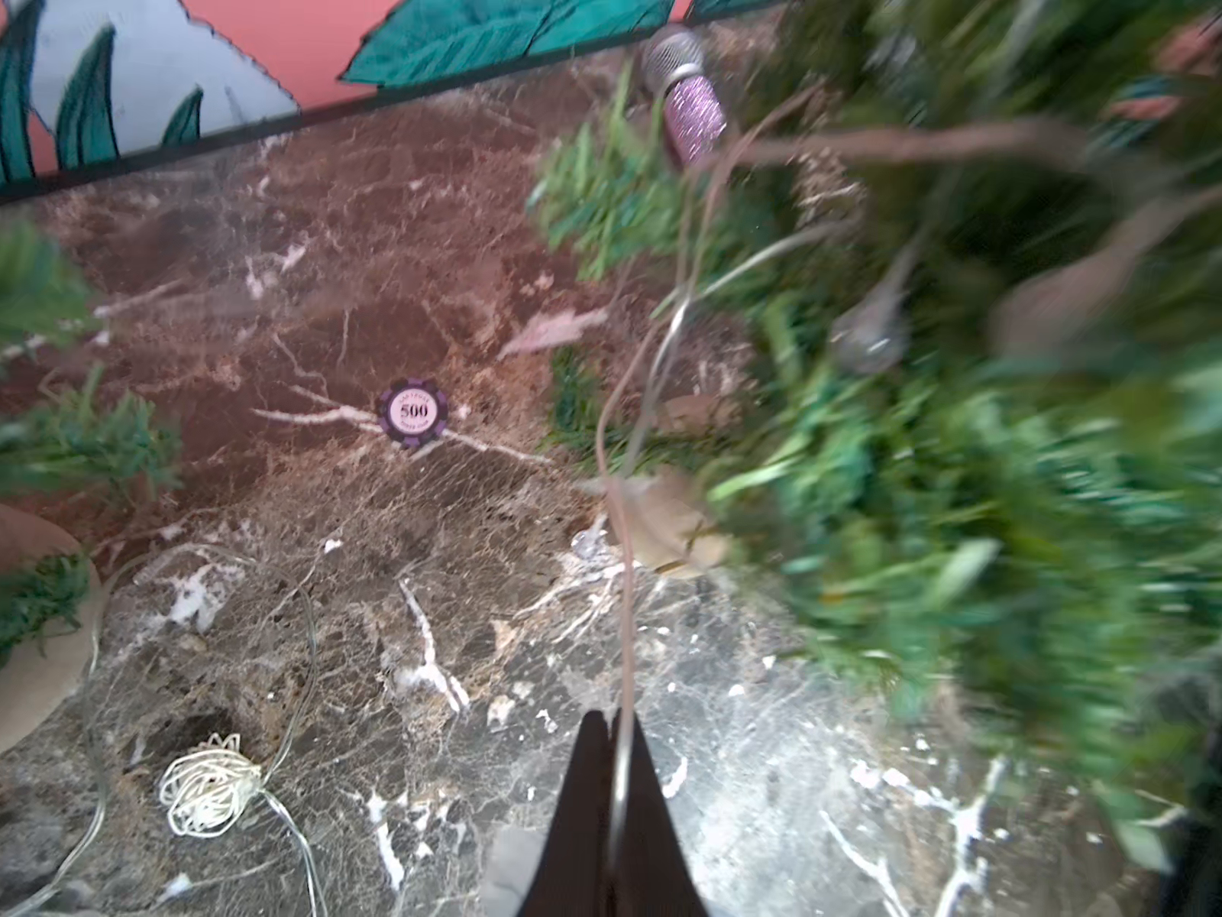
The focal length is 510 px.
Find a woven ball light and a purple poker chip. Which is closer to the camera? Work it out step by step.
Woven ball light: at (207, 787), depth: about 21.1 cm
Purple poker chip: at (411, 411), depth: about 30.8 cm
Compare the depths: 21.1 < 30.8
Answer: woven ball light
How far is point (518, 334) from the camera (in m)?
0.346
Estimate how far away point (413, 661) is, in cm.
26.8
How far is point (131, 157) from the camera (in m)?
0.330
